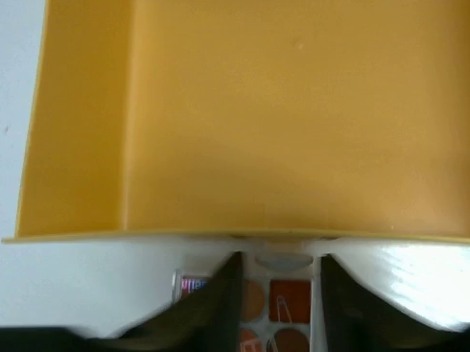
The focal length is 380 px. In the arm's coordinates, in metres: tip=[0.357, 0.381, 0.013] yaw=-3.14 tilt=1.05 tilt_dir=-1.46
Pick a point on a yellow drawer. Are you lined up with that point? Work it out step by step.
Yellow drawer: at (72, 116)
Going straight down, the gripper lands at: (289, 263)
Gap right in the picture ≈ -0.086 m
Gap up in the picture ≈ 0.060 m
Picture right, in the arm's axes = (cos(yaw), sin(yaw)) = (cos(-3.14), sin(-3.14)) = (-1.000, -0.002)
Picture up, in the arm's axes = (-sin(yaw), cos(yaw)) = (0.002, -1.000)
Move = gap right · picture right + gap up · picture up = -0.086 · (-1.000, -0.002) + 0.060 · (0.002, -1.000) = (0.086, -0.060) m
New position = tip + move = (0.357, 0.381) + (0.086, -0.060) = (0.443, 0.321) m
Length of the move = √(0.086² + (-0.060)²) = 0.105 m
Lined up (within 0.02 m)? 0.105 ≥ 0.02, so no
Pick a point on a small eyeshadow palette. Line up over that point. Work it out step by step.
Small eyeshadow palette: at (282, 332)
Going straight down, the gripper lands at: (289, 263)
Gap right in the picture ≈ -0.003 m
Gap up in the picture ≈ -0.029 m
Picture right, in the arm's axes = (cos(yaw), sin(yaw)) = (cos(-3.14), sin(-3.14)) = (-1.000, -0.002)
Picture up, in the arm's axes = (-sin(yaw), cos(yaw)) = (0.002, -1.000)
Move = gap right · picture right + gap up · picture up = -0.003 · (-1.000, -0.002) + (-0.029) · (0.002, -1.000) = (0.003, 0.029) m
New position = tip + move = (0.357, 0.381) + (0.003, 0.029) = (0.360, 0.410) m
Length of the move = √(0.003² + 0.029²) = 0.029 m
Lined up before moving (within 0.02 m)? 0.029 ≥ 0.02, so no
